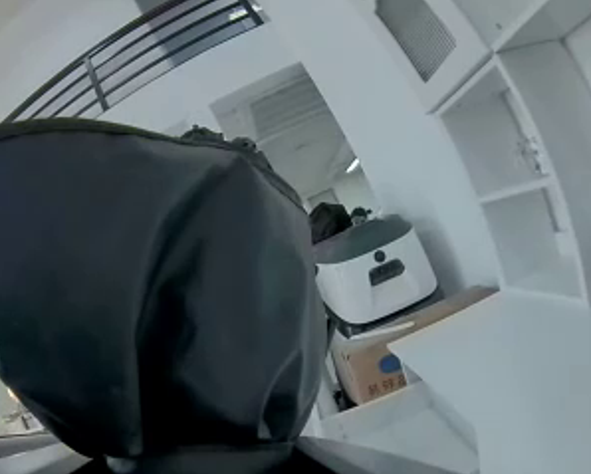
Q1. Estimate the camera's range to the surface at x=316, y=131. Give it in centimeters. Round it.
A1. 429

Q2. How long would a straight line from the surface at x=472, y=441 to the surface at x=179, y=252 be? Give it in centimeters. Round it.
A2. 72

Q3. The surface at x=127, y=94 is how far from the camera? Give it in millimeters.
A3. 2341

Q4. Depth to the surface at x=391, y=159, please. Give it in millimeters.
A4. 1697

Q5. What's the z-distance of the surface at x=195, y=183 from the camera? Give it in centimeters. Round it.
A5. 7

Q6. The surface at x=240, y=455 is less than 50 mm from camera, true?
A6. No

